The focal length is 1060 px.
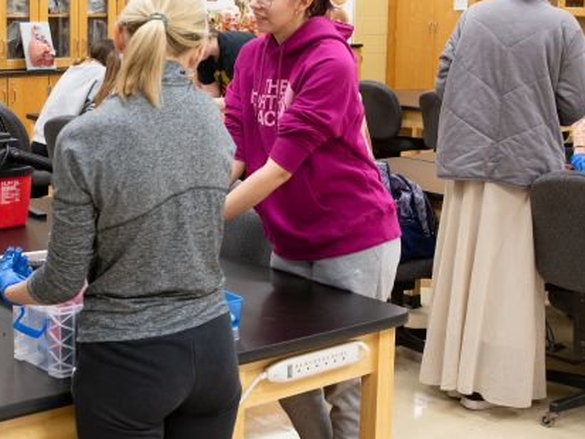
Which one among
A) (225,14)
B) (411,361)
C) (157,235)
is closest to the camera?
(157,235)

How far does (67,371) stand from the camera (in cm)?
205

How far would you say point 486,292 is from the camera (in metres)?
3.91

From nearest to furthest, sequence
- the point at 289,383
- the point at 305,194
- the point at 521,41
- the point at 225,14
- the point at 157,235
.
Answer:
the point at 157,235
the point at 289,383
the point at 305,194
the point at 521,41
the point at 225,14

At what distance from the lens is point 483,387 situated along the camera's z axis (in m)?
4.00

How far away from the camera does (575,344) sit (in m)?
3.92

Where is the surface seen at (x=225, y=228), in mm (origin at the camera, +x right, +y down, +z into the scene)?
(-194, 26, 3064)

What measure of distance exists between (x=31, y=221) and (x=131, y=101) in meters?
1.59

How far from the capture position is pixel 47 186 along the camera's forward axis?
501 cm

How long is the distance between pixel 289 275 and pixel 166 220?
1.04m

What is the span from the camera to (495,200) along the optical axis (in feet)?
12.6

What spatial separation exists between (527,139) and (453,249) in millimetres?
522

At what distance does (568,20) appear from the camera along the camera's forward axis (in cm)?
361

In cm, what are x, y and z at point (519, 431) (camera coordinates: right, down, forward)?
(79, 74, 390)

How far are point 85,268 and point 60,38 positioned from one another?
7101mm

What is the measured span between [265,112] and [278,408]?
145cm

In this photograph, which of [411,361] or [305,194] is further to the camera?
[411,361]

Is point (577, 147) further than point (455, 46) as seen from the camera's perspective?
Yes

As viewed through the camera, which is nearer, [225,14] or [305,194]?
[305,194]

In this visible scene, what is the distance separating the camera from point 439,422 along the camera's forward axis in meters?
3.93

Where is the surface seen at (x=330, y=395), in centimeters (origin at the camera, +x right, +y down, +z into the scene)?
(10, 48, 300)

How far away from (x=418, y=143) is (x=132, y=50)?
20.2ft

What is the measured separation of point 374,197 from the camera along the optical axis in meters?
2.90
